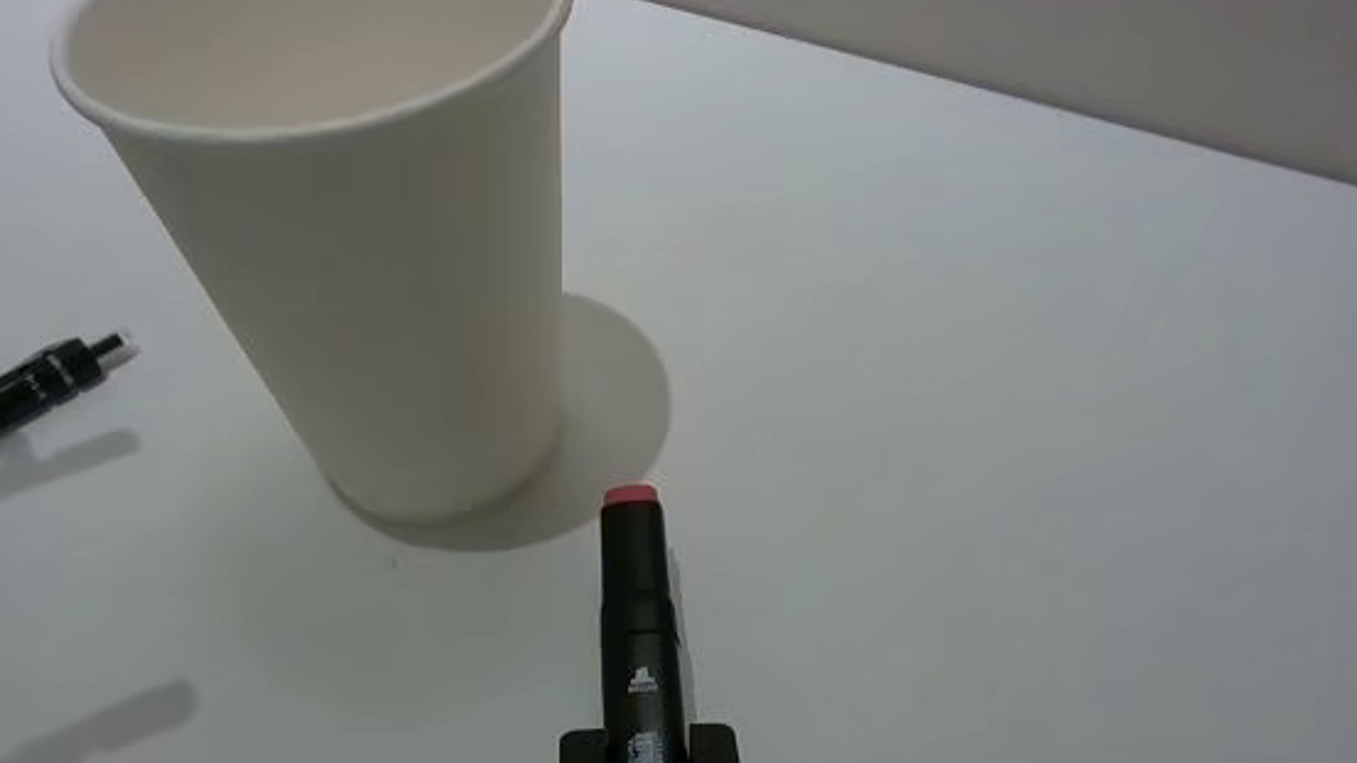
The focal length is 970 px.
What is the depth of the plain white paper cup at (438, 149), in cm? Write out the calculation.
Actual span ~ 8.2 cm
Endpoints: (215, 304), (560, 66)
Apparent span = sqrt((560 - 215)**2 + (304 - 66)**2) = 419 px
Distance = focal length * actual span / apparent span = 970 * 8.2 / 419 = 19.0 cm
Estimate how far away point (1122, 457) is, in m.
0.254
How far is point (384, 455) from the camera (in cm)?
22.9
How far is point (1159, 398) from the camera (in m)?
0.264
